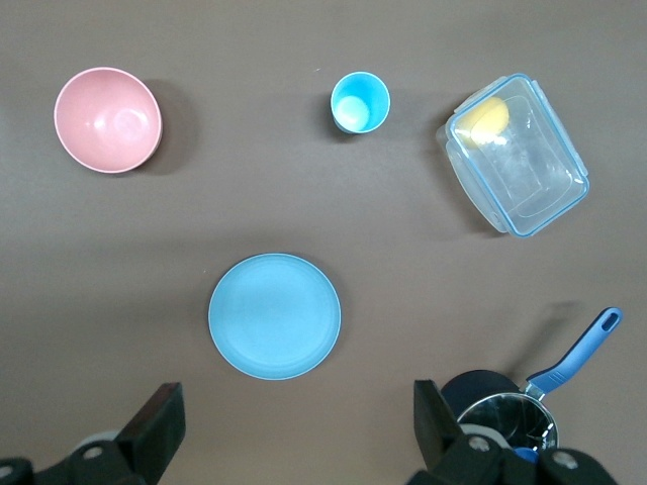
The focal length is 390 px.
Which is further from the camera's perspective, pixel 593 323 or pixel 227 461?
pixel 227 461

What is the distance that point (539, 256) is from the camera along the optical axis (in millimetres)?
632

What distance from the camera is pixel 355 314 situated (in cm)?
62.6

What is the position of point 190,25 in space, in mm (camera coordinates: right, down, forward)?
(-193, -311, 552)

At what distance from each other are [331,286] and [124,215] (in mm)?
328

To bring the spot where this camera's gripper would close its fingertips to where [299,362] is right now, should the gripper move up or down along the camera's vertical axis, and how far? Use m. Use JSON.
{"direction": "down", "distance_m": 0.129}

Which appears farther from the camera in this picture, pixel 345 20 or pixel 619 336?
pixel 619 336

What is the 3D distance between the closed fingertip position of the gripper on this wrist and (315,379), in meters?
0.500

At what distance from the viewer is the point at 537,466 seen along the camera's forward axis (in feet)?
0.326

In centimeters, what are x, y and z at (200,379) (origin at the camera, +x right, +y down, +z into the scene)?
(-20.1, 21.7, 62.4)

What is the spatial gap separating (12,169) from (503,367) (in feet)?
2.702

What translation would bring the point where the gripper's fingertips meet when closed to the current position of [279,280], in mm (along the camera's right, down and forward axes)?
(-61, -3, 444)

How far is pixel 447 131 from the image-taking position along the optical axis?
532 mm

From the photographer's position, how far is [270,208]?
1.952ft

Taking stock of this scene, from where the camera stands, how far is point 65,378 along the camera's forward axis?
0.610 meters

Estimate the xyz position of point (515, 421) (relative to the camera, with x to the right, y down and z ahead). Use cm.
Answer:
(29.6, 27.8, 60.6)

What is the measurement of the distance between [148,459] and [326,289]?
1.630 ft

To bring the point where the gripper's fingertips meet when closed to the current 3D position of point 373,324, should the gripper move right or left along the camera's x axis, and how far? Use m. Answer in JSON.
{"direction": "right", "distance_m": 0.087}

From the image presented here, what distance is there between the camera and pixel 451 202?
2.005 ft

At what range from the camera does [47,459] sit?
24.62 inches

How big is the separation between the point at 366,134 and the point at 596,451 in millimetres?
685

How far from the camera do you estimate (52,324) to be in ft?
1.958

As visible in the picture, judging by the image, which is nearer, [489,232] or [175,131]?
[175,131]

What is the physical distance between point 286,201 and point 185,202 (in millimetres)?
151

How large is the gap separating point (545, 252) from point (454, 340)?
0.205 m
